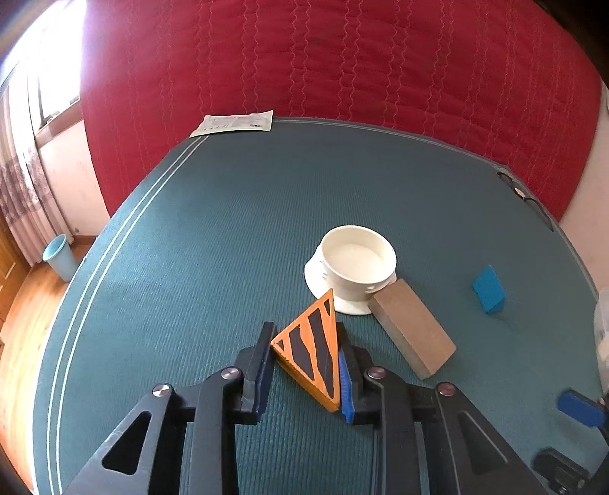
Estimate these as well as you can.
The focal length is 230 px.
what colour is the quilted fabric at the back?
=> deep red
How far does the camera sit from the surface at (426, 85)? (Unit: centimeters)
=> 34.3 cm
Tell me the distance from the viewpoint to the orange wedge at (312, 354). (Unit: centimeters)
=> 9.6 cm
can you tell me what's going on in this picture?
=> a gripper is holding a small triangular block over a teal surface, with a white cup and a few other blocks nearby and a red quilted fabric behind.
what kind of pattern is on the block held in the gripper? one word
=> striped
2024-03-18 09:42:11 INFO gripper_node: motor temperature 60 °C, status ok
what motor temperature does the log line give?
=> 60 °C
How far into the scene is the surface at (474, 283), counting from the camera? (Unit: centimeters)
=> 16.1 cm
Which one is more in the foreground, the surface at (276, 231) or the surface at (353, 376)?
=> the surface at (353, 376)
